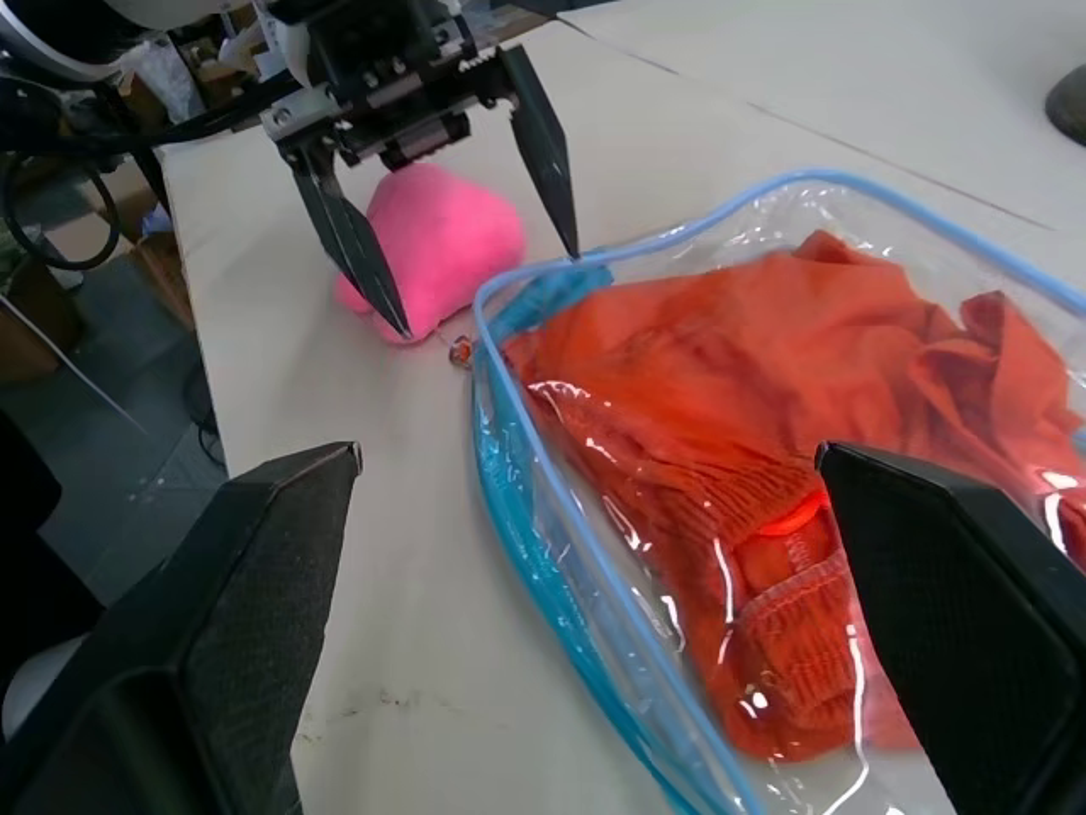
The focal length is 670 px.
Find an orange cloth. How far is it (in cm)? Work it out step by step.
Pixel: (691, 394)
Endpoints: (658, 575), (1042, 340)
Span in pixels = √((1042 - 658)² + (575 - 340)²) = 450 px
Physical span ≈ 15.2 cm
Distance from the camera = focal length · physical span / span in pixels = 670 · 15.2 / 450 = 22.6 cm
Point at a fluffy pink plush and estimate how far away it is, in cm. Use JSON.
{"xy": [450, 233], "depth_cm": 29.7}
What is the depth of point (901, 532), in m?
0.08
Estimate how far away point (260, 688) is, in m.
0.07
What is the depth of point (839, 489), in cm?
9.8
